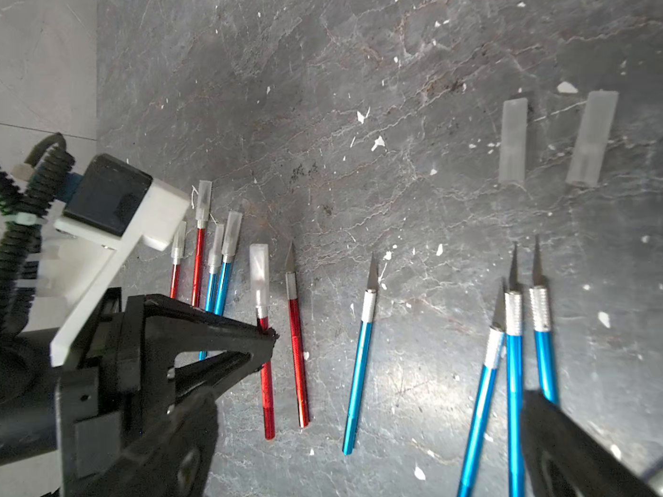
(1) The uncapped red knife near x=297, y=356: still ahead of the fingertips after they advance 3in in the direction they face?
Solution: Yes
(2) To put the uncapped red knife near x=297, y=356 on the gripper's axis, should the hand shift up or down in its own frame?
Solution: Move the gripper down.
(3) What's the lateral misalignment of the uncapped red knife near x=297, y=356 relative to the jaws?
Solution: 6.2cm to the left, roughly.
